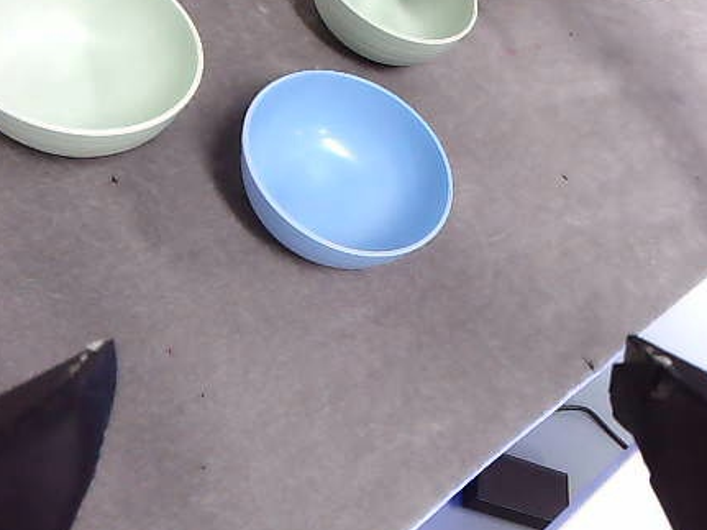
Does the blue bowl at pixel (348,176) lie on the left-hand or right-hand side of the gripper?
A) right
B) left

B)

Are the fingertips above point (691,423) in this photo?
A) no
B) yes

B)

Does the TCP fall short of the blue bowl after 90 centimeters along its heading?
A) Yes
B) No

B)

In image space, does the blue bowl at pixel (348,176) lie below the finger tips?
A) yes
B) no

B)

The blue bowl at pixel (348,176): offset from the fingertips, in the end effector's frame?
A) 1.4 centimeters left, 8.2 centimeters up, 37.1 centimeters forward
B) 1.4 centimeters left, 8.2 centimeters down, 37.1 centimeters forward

B)

